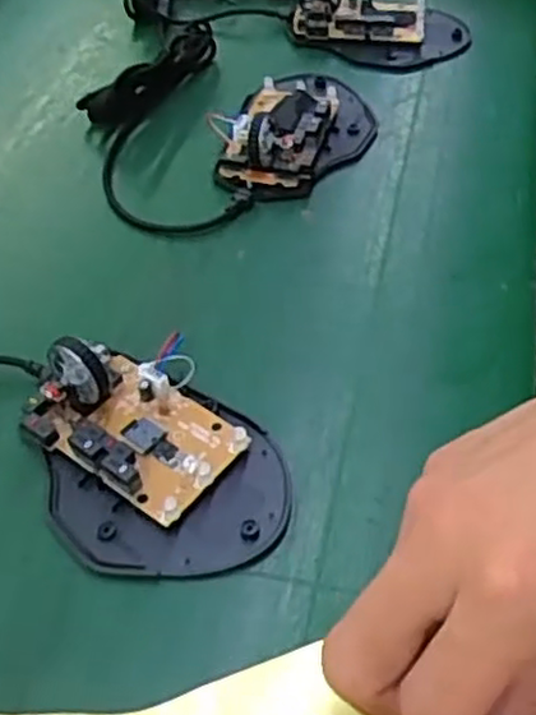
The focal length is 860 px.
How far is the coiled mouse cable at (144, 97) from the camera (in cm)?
44.4
